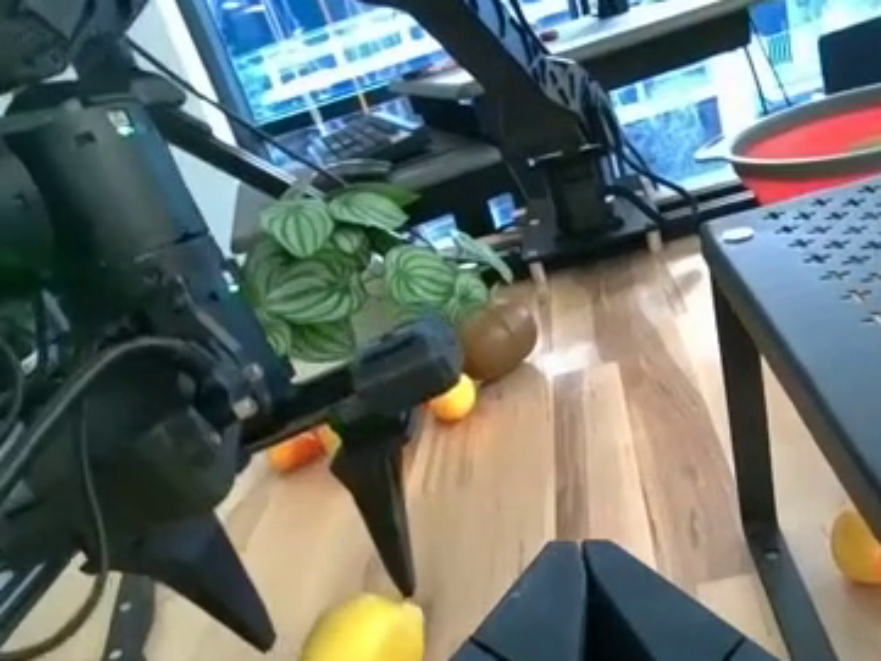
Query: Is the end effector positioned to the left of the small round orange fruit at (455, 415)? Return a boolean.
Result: false
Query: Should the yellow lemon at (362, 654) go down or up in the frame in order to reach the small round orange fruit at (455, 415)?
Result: up
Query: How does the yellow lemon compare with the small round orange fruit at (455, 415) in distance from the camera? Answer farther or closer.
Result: closer
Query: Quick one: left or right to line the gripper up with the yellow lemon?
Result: left
